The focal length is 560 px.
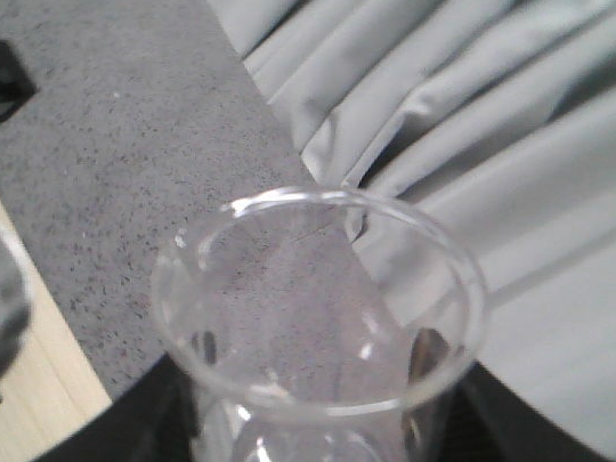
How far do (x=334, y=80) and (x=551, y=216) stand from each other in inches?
9.35

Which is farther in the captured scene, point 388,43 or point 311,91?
point 311,91

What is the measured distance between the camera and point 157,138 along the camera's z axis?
43.5 centimetres

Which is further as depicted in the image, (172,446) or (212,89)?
(212,89)

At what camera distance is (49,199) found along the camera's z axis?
336 mm

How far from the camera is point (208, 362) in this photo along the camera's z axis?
0.324 ft

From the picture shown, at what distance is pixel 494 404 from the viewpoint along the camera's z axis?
0.085m

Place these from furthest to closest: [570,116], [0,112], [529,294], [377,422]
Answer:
[529,294]
[570,116]
[0,112]
[377,422]

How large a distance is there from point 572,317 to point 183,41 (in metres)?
0.436

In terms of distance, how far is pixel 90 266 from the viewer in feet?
1.092

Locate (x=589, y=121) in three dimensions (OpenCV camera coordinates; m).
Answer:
(0.218, -0.085, 0.429)

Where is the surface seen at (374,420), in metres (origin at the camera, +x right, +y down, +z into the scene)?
(0.008, 0.021, 0.063)

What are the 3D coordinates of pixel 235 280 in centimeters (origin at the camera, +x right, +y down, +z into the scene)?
(-1.3, 0.9, 10.2)

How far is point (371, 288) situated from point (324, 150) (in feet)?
1.562

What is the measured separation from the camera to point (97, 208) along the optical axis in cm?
35.9

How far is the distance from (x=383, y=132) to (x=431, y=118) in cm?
4.6

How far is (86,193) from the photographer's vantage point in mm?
358

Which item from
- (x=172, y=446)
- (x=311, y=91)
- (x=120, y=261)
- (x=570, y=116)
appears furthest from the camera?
(x=311, y=91)

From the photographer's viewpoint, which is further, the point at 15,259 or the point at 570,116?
the point at 570,116

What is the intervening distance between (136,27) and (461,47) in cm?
27.9

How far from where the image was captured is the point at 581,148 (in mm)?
441

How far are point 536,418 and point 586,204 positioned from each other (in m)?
0.444

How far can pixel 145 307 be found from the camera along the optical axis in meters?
0.344
